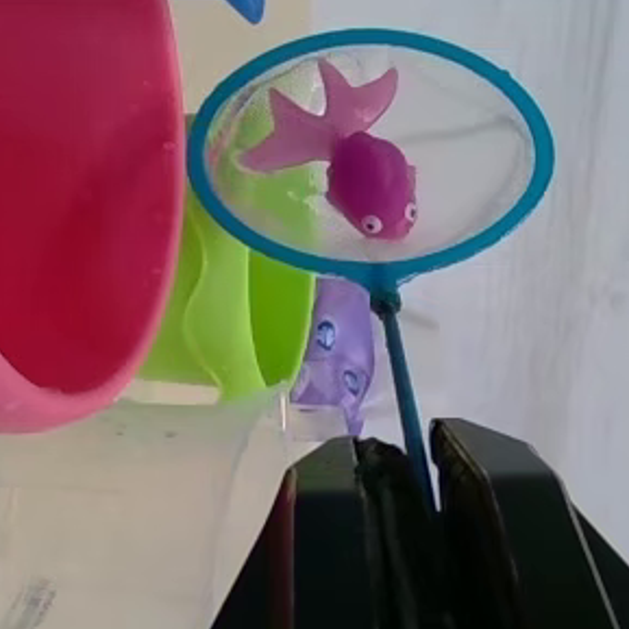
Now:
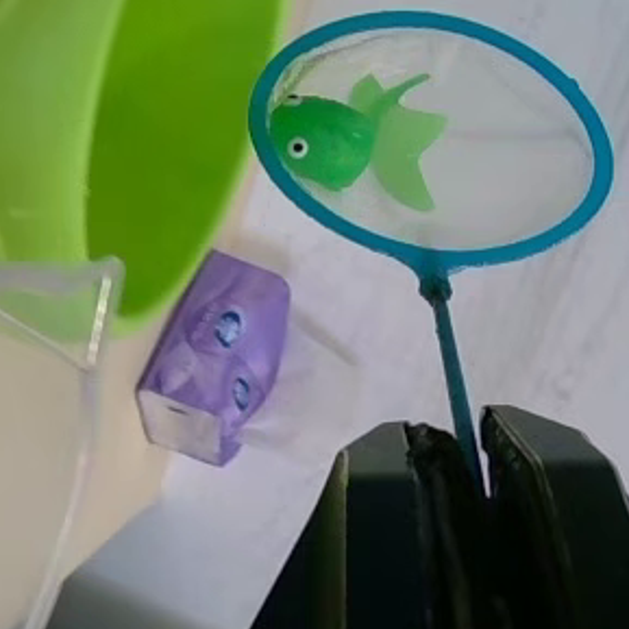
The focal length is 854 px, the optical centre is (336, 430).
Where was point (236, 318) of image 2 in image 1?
[329, 325]
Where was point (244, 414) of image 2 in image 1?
[358, 397]
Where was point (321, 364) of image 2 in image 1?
[407, 335]
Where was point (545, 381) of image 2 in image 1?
[597, 291]
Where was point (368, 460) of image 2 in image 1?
on the gripper
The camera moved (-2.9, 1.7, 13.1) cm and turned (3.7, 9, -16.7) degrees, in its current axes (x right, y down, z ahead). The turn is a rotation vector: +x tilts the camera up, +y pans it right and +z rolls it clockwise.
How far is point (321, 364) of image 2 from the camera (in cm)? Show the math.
Same point in image 1: (407, 335)
Lens distortion: small
Without the rotation = (407, 335) rotated by (-3.7, -9, 16.7) degrees = (291, 395)
Shift in y = 395 − 364 = 31 px
Pixels from centre = 395 − 430 = -35 px
Depth = (focal length × move down − pixels from centre × move ahead) / shift = (854 × 1.7 − (-35) × 13.1) / 31 = (1451.8 − (-458.5)) / 31 = 1910.3 / 31 = 61.6 cm
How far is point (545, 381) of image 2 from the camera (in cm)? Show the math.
Same point in image 1: (597, 291)
Lens distortion: small
Without the rotation = (597, 291) rotated by (-3.7, -9, 16.7) degrees = (476, 409)
Shift in x = 476 − 545 = -69 px
Pixels from centre = 476 − 336 = 140 px
Depth = (focal length × move right − pixels from centre × move ahead) / shift = (854 × (-2.9) − 140 × 13.1) / (-69) = (-2476.6 − 1834) / (-69) = -4310.6 / (-69) = 62.5 cm
